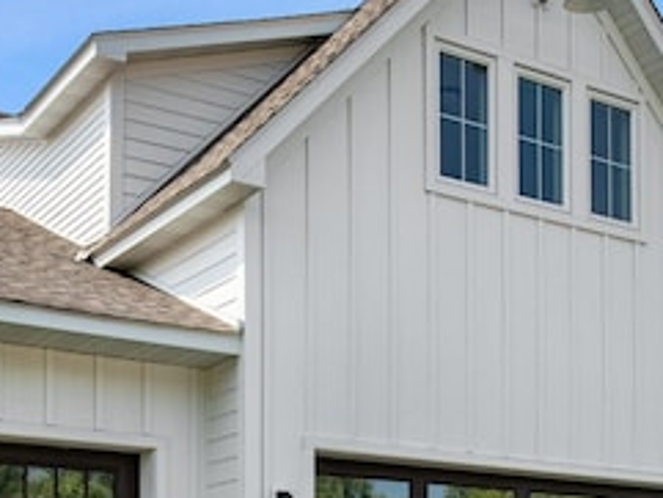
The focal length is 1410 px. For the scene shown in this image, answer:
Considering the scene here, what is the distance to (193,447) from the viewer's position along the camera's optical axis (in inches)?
428

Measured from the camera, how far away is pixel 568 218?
42.4 ft

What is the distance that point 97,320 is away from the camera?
32.6ft

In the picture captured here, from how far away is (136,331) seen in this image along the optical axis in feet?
33.1

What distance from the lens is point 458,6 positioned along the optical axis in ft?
41.1

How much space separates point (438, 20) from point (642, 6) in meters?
2.33

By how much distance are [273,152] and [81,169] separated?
115 inches

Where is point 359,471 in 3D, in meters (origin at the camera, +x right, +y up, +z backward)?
(0.22, -1.80, -11.37)

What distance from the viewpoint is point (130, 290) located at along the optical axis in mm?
11223

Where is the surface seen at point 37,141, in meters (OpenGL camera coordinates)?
(-2.99, 1.09, -14.24)

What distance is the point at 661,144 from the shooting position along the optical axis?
13936 millimetres

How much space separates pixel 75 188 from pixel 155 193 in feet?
3.38

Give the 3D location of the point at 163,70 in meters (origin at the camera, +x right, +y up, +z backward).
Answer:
(-1.56, 1.65, -13.11)

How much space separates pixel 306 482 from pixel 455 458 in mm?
1565

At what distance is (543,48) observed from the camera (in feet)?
43.0

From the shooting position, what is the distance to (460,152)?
1238cm
